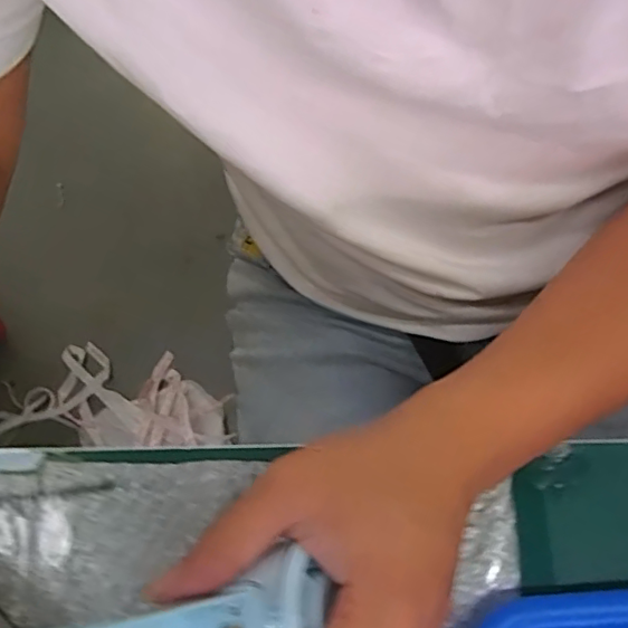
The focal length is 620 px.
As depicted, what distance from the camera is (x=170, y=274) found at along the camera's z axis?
120.5cm

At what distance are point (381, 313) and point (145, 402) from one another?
2.390 feet

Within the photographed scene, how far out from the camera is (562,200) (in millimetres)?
332

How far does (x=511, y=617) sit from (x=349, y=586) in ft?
0.273

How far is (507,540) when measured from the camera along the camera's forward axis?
269mm

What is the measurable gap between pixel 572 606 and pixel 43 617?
22.3cm

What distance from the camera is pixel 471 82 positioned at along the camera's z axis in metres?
0.246

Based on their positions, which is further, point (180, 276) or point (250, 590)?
point (180, 276)

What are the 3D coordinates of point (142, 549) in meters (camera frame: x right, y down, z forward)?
(-0.077, 0.106, 0.273)

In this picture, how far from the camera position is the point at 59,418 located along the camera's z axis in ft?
3.464

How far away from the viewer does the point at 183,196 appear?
3.966 feet

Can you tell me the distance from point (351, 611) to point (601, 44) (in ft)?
0.676

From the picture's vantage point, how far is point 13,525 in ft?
0.926

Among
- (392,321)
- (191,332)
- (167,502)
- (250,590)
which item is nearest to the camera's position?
(250,590)

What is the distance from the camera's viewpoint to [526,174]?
318 millimetres

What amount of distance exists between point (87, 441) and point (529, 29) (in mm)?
996

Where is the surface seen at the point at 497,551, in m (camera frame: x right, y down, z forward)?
(0.081, 0.105, 0.269)

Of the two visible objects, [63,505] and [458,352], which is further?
[458,352]

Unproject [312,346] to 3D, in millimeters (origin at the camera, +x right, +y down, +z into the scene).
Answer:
(-1, 25, 461)

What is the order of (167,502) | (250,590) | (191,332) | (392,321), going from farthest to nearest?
(191,332) > (392,321) > (167,502) > (250,590)

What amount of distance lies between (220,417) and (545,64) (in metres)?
0.871

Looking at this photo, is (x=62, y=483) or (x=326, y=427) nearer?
(x=62, y=483)

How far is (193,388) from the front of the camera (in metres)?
1.060
